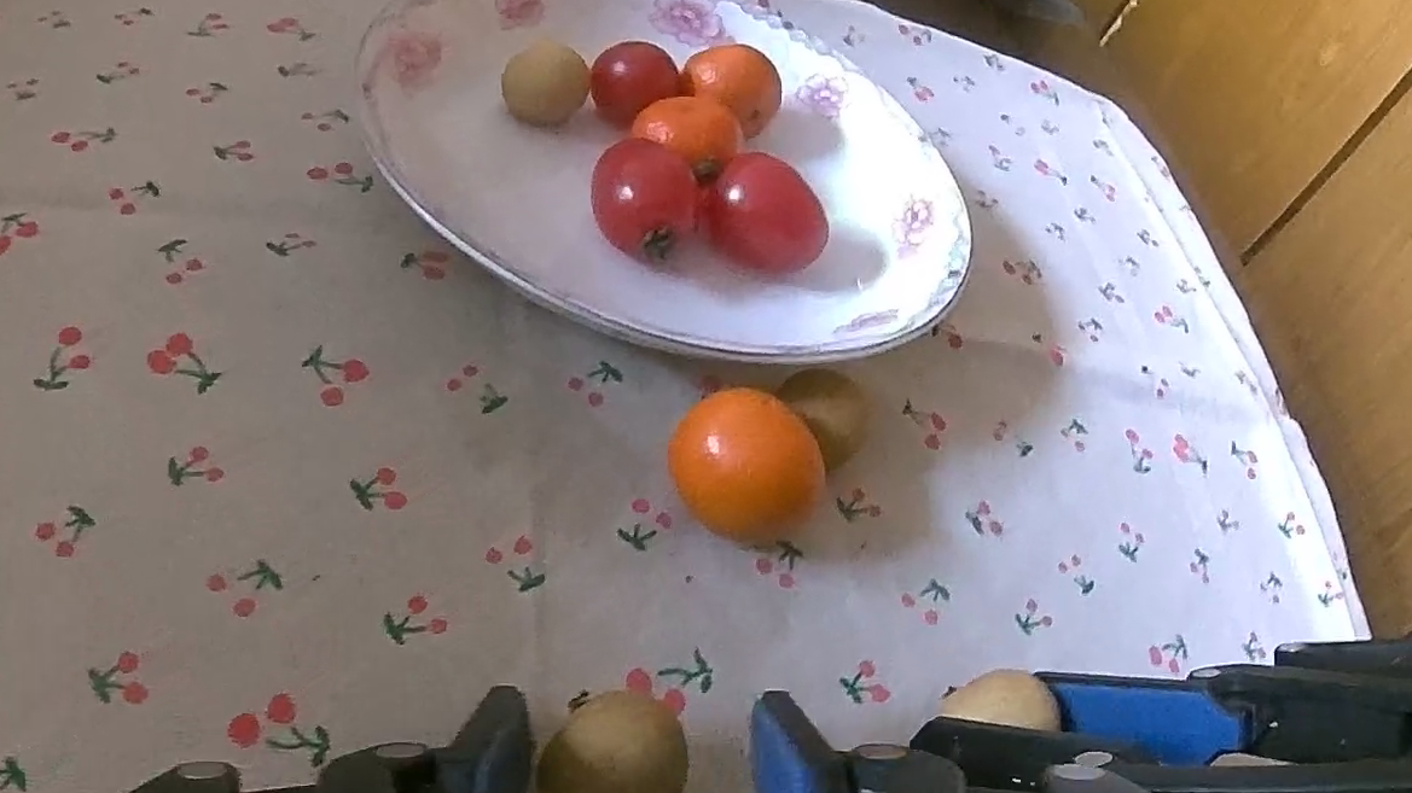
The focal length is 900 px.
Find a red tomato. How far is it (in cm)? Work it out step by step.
Location: (766, 219)
Opposite edges: (715, 178), (817, 255)
Span in pixels = √((817 − 715)² + (255 − 178)²) = 128 px
True span ≈ 3.5 cm
Distance = focal length × true span ÷ span in pixels = 900 × 3.5 ÷ 128 = 24.6 cm
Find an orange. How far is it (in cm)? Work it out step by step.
Location: (745, 464)
Opposite edges: (702, 399), (788, 528)
Span in pixels = √((788 − 702)² + (528 − 399)²) = 155 px
True span ≈ 3.4 cm
Distance = focal length × true span ÷ span in pixels = 900 × 3.4 ÷ 155 = 19.7 cm
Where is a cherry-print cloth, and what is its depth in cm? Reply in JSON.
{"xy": [108, 442], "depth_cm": 17.1}
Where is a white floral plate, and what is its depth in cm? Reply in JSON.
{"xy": [498, 186], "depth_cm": 23.8}
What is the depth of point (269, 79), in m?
0.246
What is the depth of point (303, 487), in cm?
18.3
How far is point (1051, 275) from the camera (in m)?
0.317
